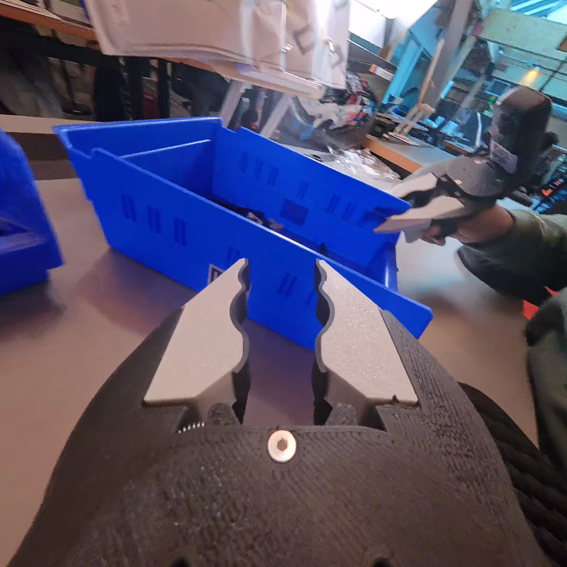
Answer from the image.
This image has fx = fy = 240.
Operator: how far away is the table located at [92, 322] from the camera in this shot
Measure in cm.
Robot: 18.1cm
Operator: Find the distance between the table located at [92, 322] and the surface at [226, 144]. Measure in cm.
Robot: 27.3cm
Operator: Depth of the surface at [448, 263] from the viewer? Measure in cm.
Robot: 46.2cm
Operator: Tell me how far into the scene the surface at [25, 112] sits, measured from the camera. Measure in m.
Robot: 1.324m
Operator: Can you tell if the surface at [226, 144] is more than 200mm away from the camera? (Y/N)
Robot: Y
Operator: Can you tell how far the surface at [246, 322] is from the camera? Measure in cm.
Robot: 22.3cm
